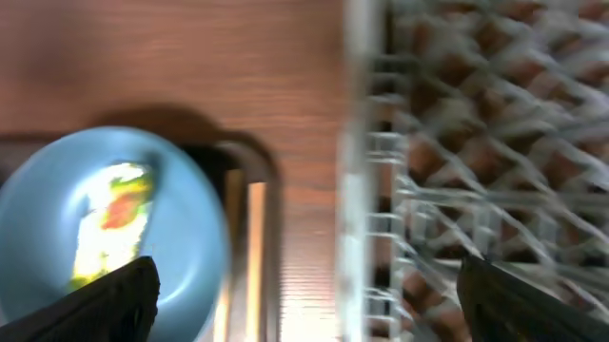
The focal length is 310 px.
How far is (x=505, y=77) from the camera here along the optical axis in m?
0.26

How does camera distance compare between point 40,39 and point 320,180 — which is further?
point 40,39

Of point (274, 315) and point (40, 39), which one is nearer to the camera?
point (274, 315)

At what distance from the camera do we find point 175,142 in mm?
290

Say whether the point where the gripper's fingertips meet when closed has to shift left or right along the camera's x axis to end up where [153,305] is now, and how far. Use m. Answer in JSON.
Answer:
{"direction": "left", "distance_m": 0.045}

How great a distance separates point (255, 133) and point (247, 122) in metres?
0.01

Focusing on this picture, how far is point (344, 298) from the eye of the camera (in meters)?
0.27

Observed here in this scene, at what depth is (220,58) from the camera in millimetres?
290

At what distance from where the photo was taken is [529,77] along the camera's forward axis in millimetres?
258

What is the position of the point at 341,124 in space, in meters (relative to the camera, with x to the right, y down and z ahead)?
(0.035, -0.040, 0.275)

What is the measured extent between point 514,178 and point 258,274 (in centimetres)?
23.0

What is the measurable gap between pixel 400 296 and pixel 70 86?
366 millimetres

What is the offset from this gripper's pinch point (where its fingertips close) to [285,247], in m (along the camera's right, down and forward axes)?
(-0.014, 0.034, 0.180)

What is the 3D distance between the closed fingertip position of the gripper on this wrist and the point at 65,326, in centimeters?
5.8

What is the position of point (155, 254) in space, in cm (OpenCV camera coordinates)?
(-13.2, 7.7, 27.9)

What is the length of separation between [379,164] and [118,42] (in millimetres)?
277

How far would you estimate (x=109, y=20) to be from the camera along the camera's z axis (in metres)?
0.30

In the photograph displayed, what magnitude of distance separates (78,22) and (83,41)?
0.068ft

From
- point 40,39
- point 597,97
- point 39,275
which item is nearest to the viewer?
point 597,97

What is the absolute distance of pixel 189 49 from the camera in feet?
0.96

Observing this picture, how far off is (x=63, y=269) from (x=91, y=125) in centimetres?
13.6

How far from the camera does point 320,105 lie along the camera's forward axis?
27.9 centimetres

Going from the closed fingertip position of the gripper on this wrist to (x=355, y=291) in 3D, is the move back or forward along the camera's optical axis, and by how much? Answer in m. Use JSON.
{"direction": "forward", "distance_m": 0.130}

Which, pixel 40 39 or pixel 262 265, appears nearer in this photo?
pixel 262 265

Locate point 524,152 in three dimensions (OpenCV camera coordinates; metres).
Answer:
(0.187, -0.014, 0.256)

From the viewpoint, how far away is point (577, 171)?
25.1 centimetres

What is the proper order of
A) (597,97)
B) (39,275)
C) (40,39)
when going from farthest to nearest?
(40,39)
(39,275)
(597,97)
